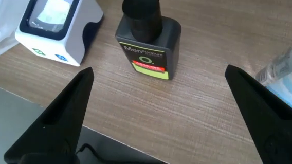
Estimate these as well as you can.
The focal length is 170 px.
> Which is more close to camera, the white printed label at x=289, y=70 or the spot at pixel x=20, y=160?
spot at pixel x=20, y=160
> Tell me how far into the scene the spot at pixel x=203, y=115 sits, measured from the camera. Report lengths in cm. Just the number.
24.4
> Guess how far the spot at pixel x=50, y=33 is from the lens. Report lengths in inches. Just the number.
9.6
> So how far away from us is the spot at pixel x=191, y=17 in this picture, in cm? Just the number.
29.4
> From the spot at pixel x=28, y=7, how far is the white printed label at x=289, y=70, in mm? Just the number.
341
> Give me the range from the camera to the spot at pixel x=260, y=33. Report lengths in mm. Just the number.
268
